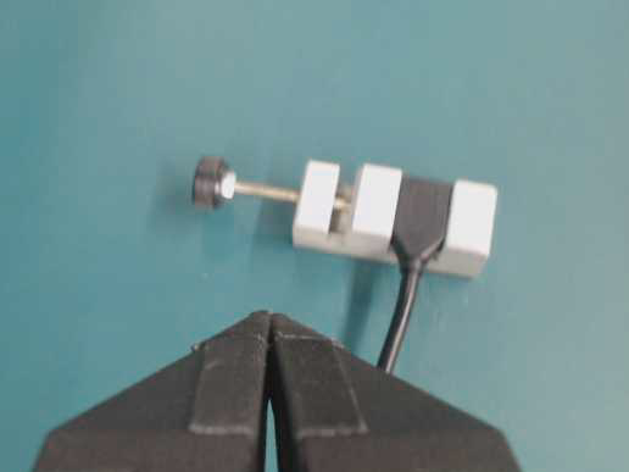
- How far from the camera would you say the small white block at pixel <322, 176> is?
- It's 0.267 meters away.
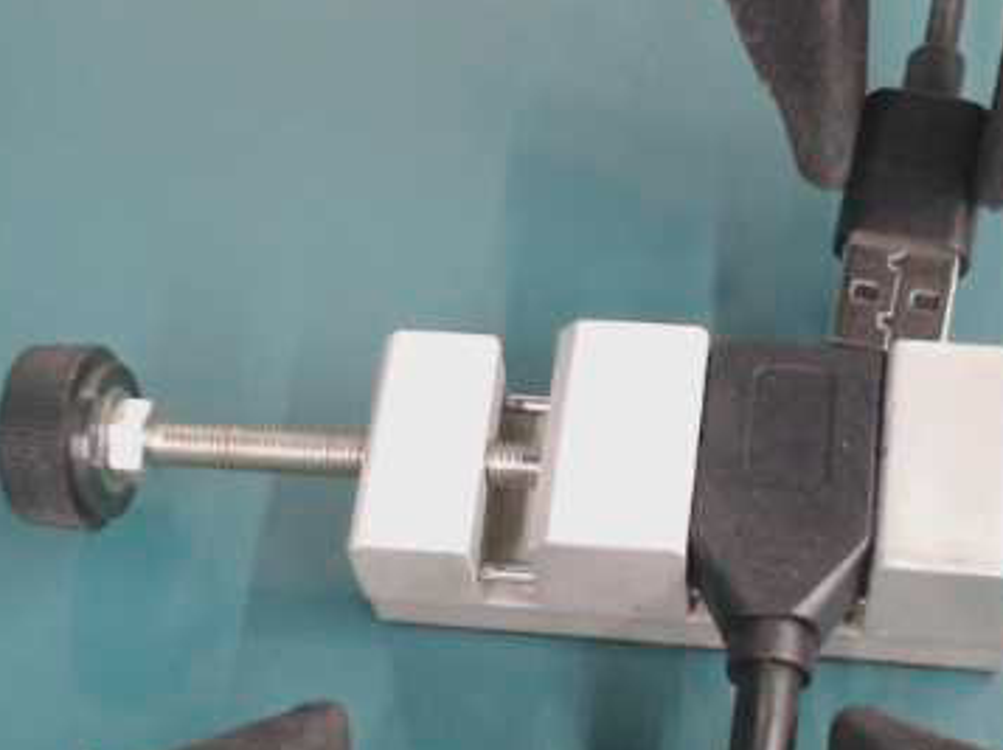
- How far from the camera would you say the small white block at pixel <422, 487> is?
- It's 0.174 meters away.
